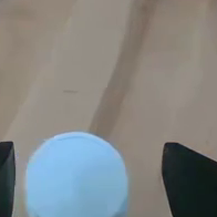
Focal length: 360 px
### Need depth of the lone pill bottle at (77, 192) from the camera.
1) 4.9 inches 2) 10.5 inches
1

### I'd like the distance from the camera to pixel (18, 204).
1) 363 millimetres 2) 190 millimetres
2

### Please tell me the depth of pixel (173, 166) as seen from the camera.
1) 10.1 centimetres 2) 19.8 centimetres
1

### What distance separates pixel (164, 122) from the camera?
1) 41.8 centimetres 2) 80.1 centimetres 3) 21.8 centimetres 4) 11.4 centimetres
3

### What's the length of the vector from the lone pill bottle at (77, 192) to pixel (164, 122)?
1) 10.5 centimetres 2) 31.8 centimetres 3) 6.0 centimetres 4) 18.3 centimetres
1

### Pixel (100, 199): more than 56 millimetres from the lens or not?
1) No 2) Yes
2

